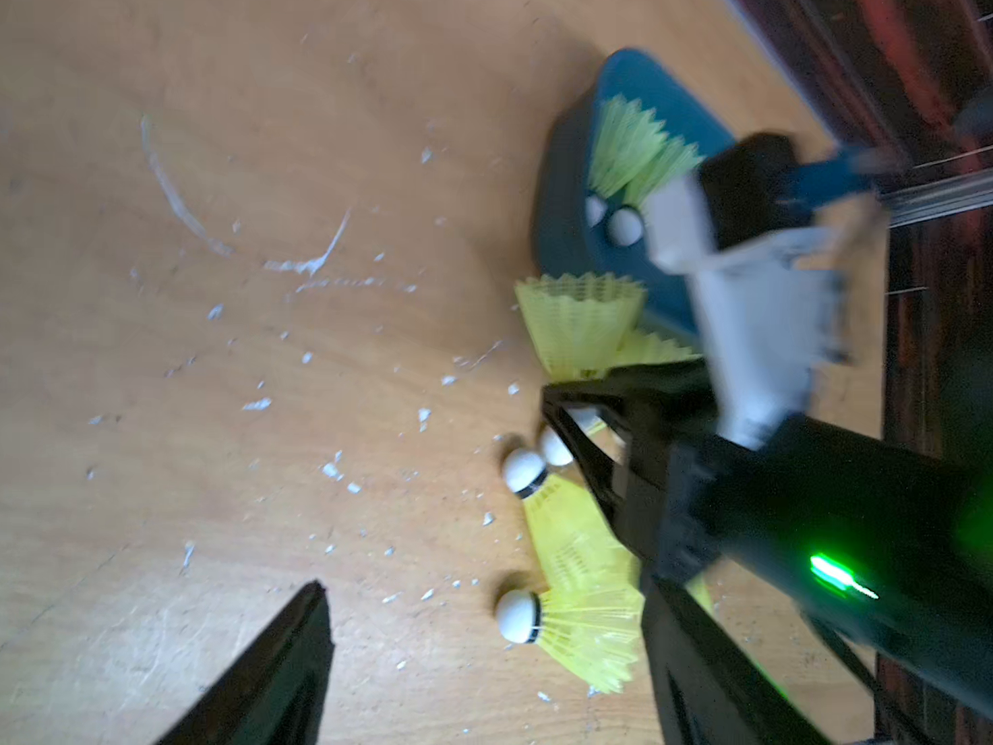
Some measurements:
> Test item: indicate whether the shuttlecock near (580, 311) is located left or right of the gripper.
right
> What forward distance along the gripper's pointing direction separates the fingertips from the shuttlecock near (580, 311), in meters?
0.139
